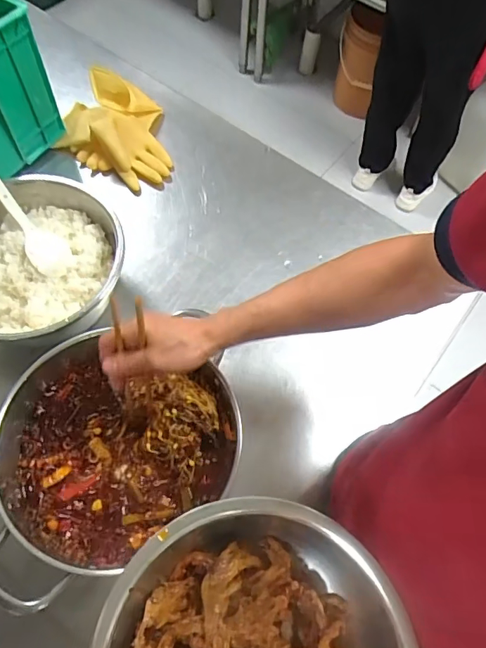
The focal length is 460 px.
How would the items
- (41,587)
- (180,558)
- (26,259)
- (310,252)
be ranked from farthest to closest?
(310,252), (26,259), (41,587), (180,558)

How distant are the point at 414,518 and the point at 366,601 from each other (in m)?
0.085

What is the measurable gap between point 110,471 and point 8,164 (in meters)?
0.583

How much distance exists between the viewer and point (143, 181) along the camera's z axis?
85.5 cm

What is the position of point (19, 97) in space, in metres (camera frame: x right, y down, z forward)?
(-0.378, -0.383, 0.781)

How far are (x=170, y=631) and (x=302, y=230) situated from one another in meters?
0.654

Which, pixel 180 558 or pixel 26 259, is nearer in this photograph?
pixel 180 558

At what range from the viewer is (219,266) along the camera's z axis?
31.15 inches

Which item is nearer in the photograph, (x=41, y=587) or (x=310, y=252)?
(x=41, y=587)

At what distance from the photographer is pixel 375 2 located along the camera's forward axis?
183.6 cm

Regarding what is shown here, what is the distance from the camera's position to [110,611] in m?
0.370

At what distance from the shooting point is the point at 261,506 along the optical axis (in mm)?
411

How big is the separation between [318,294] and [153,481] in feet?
1.078

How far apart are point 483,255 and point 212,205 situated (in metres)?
0.585

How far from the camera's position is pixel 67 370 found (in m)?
0.637

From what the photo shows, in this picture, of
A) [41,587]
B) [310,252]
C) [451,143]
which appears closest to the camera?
[41,587]

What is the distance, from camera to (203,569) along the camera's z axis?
0.420 meters

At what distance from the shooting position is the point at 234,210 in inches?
33.28

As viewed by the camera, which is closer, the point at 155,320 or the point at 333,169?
the point at 155,320

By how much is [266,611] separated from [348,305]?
0.946 ft

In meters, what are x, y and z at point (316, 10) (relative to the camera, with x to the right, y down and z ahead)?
(0.388, -1.652, 2.469)

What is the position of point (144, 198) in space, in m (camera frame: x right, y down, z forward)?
(-0.182, -0.231, 0.850)

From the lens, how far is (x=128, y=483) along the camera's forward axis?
1.931 feet
